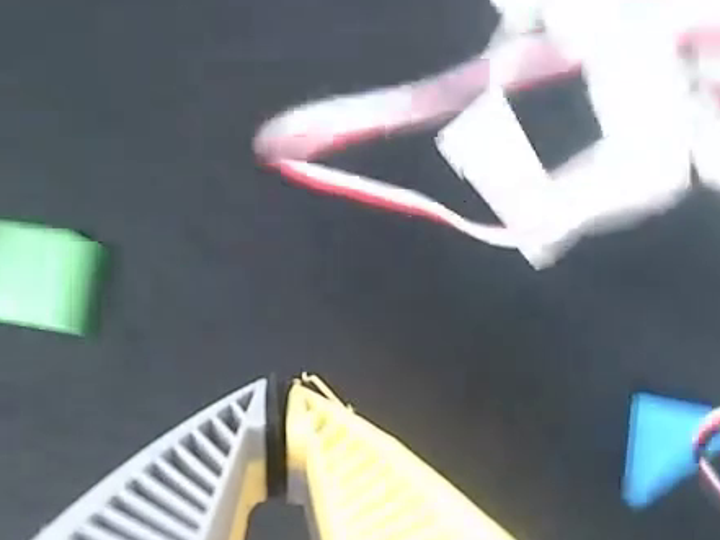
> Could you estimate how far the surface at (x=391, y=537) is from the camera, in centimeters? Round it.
9 centimeters.
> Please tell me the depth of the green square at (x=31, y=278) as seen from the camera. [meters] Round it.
0.26 meters.
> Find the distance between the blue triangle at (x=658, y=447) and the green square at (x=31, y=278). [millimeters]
224 millimeters.
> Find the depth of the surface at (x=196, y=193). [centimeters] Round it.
27 centimeters.
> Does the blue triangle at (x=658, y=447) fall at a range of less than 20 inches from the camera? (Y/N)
Y.
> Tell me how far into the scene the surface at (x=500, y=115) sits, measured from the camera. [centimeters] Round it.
27 centimeters.
